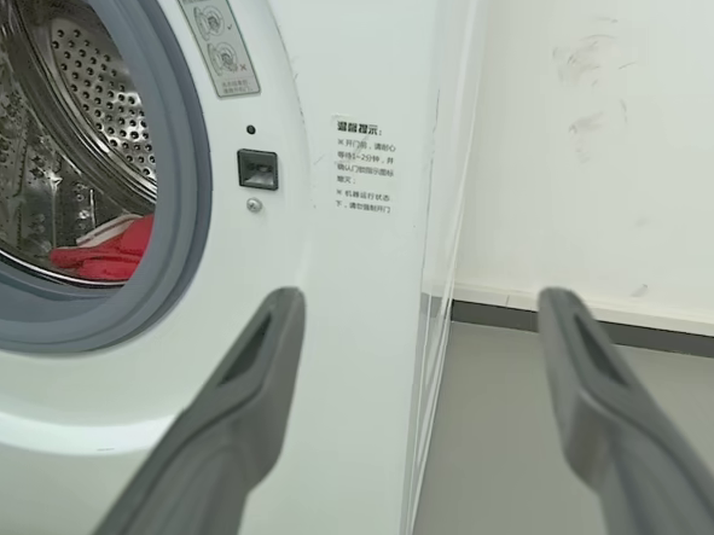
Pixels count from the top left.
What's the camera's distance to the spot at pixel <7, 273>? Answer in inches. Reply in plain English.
The spot at pixel <7, 273> sits 20.9 in from the camera.
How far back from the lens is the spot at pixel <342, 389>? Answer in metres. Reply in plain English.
The spot at pixel <342, 389> lies at roughly 0.384 m from the camera.
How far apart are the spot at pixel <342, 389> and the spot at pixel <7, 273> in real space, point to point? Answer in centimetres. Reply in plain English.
Measured in 3D, the distance from the spot at pixel <342, 389> to the spot at pixel <7, 273> is 33.0 cm.
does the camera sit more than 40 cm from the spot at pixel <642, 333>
yes
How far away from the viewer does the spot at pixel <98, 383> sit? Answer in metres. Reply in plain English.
The spot at pixel <98, 383> lies at roughly 0.469 m from the camera.
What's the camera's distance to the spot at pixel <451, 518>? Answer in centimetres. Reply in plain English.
The spot at pixel <451, 518> appears at a camera distance of 70.0 cm.
